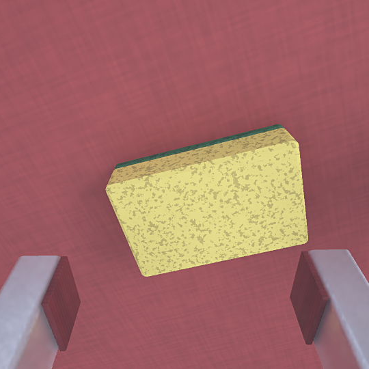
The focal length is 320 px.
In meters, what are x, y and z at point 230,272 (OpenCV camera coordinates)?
(0.031, 0.060, 0.220)

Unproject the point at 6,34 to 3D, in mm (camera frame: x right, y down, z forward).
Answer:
(-83, -69, 150)

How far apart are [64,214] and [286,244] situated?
13.1 cm

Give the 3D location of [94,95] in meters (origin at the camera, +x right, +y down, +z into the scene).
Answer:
(-0.046, -0.045, 0.164)

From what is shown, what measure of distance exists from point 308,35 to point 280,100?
3.2cm

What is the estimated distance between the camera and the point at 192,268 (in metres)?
0.22

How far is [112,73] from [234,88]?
0.199ft

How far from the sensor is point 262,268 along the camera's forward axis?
21.9 cm

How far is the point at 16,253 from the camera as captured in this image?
21.0cm

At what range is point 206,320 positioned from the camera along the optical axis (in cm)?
24.2

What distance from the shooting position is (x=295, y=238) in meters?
0.17

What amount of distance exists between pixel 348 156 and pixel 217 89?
8.4 cm

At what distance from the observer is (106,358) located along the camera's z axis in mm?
261

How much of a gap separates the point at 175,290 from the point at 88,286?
6.0cm

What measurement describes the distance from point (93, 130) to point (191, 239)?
7.8 cm

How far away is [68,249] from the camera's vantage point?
0.686 feet

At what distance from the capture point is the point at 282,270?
219mm

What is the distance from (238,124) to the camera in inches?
6.74
